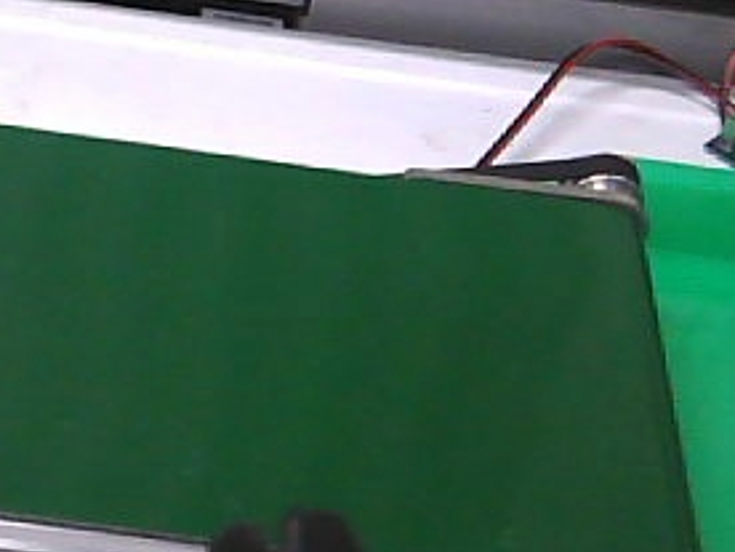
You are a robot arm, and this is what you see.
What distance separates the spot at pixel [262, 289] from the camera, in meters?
Approximately 0.372 meters.
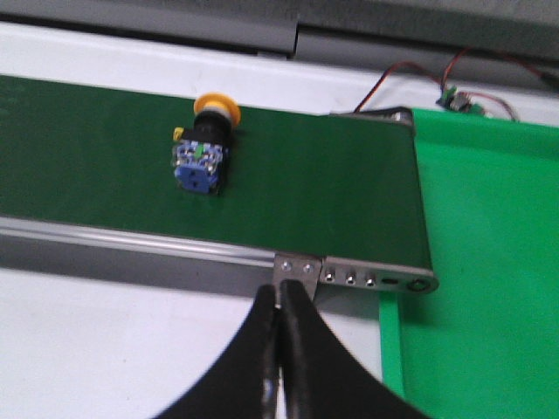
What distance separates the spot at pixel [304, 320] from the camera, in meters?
Approximately 0.090 meters.
